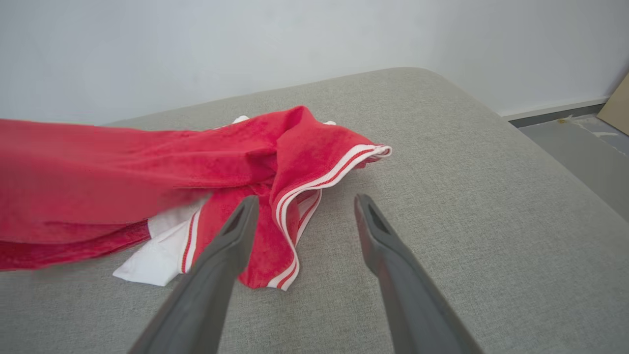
**Question:** Check whether the point at <359, 333> lies at a greater depth than the point at <454, 126>.
**Answer:** Nope.

**Question:** Compute the depth of the striped hem at <339, 164> in camera coordinates. (in centimeters)
**Answer:** ~18.0 centimetres.

**Question:** I'd like the distance from the camera to the point at <499, 223>. (in centimeters)
**Answer:** ~20.3 centimetres.

**Question:** the point at <303, 161> vs the point at <365, 79>, which is further away
**Answer:** The point at <365, 79>.

**Question:** the point at <155, 270> further than 40 centimetres from cam
**Answer:** Nope.

**Question:** Tell me the distance from the viewpoint to the point at <482, 67>. (in centimeters)
**Answer:** ~62.6 centimetres.

**Question:** Not the pixel distance, the real one: how far is the striped hem at <339, 164> from the point at <303, 161>, in centimeters?
**Answer:** ~2.8 centimetres.

